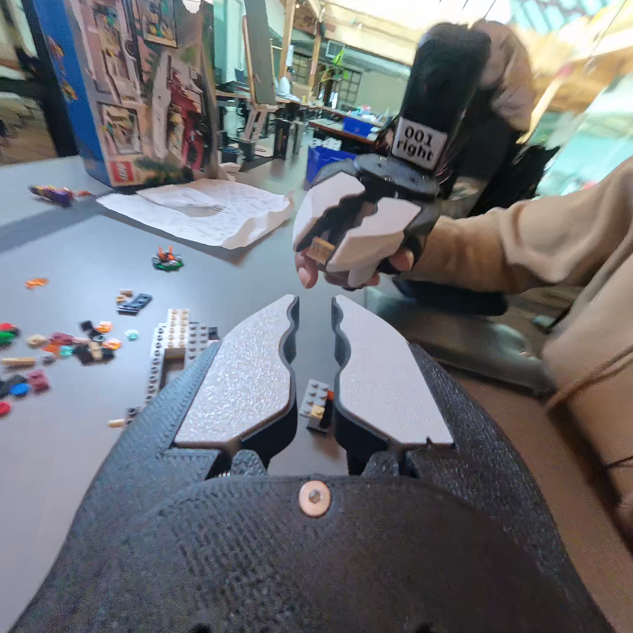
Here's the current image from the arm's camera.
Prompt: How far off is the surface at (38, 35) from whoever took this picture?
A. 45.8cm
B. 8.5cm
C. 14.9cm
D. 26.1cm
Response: A

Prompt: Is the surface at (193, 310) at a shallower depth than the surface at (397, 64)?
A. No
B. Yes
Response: B

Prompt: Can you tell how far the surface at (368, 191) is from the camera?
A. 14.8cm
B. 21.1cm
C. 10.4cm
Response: B

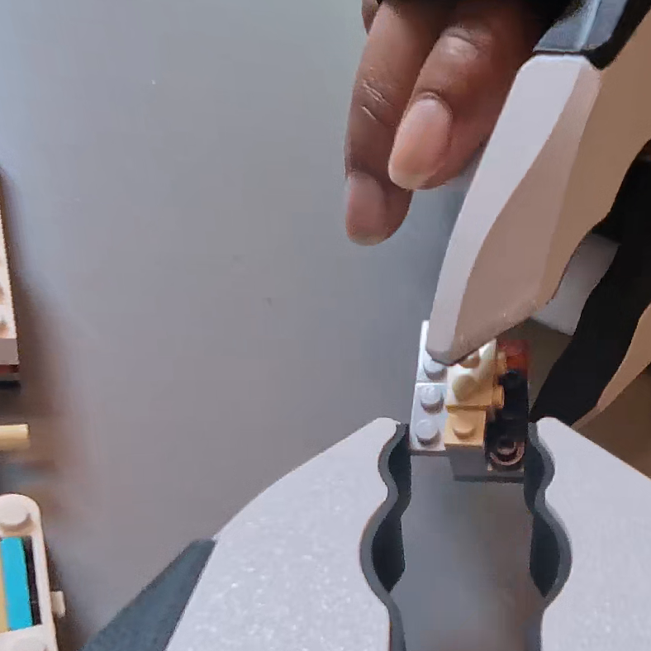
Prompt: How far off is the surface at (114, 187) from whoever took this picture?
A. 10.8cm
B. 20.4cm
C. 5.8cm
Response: B

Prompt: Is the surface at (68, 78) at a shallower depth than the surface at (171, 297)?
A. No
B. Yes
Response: A

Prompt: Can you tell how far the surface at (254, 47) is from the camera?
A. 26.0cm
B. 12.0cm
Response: A

